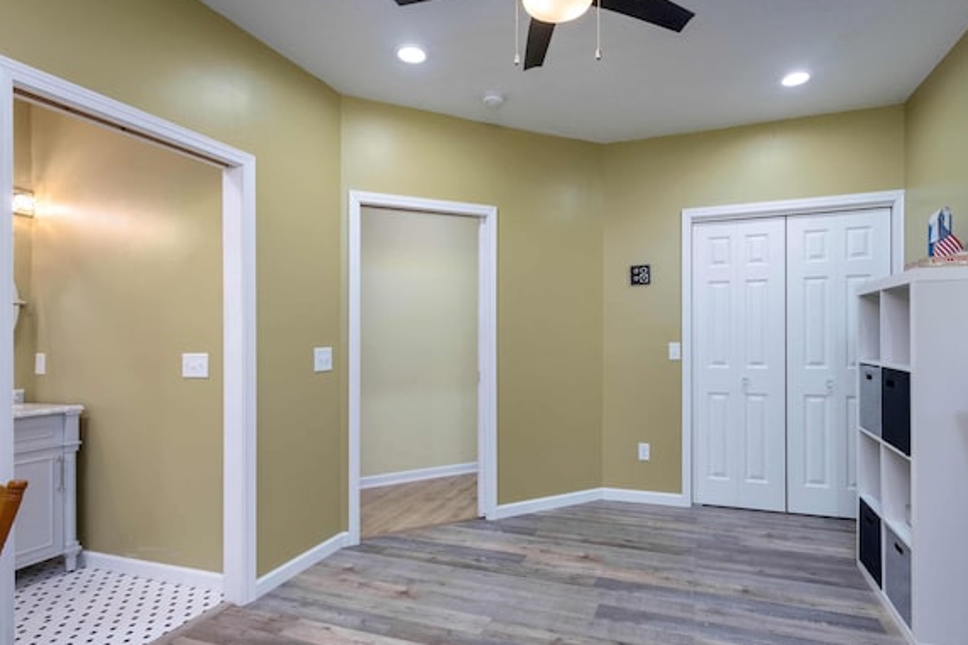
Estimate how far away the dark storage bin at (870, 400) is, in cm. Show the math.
Edges: (871, 364), (871, 433)
Actual size: about 36.0 cm
Apparent size = 433 - 364 = 69 px
Focal length: about 490 px
Distance = focal length * actual size / apparent size = 490 * 36.0 / 69 = 255.7 cm
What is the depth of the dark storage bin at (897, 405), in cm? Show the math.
Edges: (896, 368), (896, 448)
Actual size: about 35.8 cm
Apparent size = 448 - 368 = 80 px
Distance = focal length * actual size / apparent size = 490 * 35.8 / 80 = 219.3 cm
